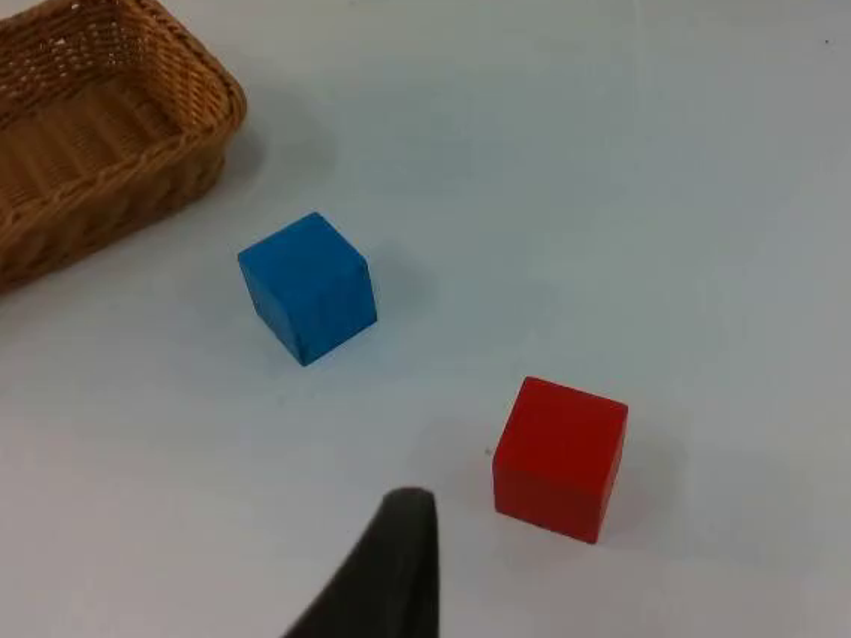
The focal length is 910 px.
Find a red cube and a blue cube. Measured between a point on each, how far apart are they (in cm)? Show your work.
Red cube: pixel (557, 459), depth ≈ 38.8 cm
Blue cube: pixel (307, 278), depth ≈ 46.0 cm
Offset across the image ≈ 14.4 cm
Depth offset = 46.0 - 38.8 = 7.2 cm
Straight-line distance = √(offset across the image² + depth offset²) = √(14.4² + 7.2²) = 16.1 cm
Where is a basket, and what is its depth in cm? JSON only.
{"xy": [121, 114], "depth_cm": 60.6}
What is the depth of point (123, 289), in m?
0.523
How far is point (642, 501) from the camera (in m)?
0.428
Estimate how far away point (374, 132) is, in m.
0.607
